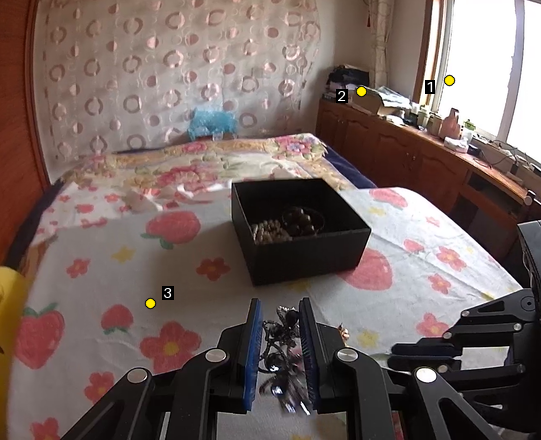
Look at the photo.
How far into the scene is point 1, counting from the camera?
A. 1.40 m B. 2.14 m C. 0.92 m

A. 1.40 m

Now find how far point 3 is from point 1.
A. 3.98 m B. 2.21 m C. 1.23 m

B. 2.21 m

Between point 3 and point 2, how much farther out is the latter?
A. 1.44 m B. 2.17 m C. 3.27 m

A. 1.44 m

